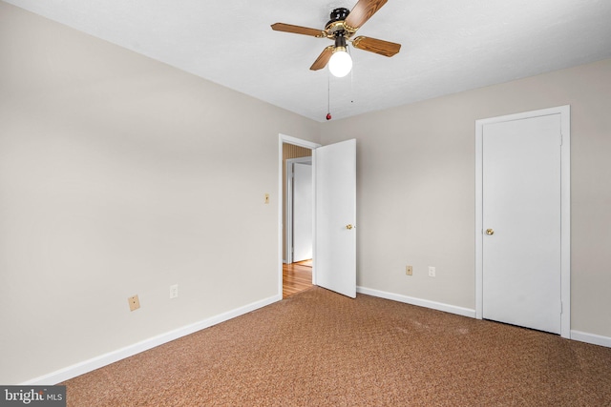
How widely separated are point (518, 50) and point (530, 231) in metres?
1.63

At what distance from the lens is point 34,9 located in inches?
72.3

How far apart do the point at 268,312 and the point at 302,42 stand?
8.90 ft

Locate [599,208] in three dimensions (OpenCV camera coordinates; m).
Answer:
(2.54, 0.04, 2.46)

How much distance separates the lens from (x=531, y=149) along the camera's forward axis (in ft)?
9.00

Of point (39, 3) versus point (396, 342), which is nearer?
point (39, 3)

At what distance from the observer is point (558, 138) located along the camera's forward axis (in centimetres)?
262

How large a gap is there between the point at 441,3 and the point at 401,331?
265 centimetres

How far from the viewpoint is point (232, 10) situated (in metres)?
1.82

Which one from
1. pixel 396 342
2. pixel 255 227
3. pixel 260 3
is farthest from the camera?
pixel 255 227

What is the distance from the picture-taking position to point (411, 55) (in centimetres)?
237

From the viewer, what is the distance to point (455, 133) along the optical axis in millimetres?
3188

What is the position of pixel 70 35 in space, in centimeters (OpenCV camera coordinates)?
(-166, -119, 202)

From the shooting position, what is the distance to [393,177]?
3.65 m

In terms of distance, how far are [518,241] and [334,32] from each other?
8.57ft

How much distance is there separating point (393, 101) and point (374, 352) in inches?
108

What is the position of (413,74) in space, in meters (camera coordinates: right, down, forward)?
(1.03, -1.23, 2.72)

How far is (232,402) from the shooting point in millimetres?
1753

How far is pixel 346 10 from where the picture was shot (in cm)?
178

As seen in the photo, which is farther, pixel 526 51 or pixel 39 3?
pixel 526 51

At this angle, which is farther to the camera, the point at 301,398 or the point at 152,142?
the point at 152,142

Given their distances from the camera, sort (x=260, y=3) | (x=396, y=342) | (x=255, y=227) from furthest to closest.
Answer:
(x=255, y=227)
(x=396, y=342)
(x=260, y=3)

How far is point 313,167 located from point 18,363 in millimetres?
3516
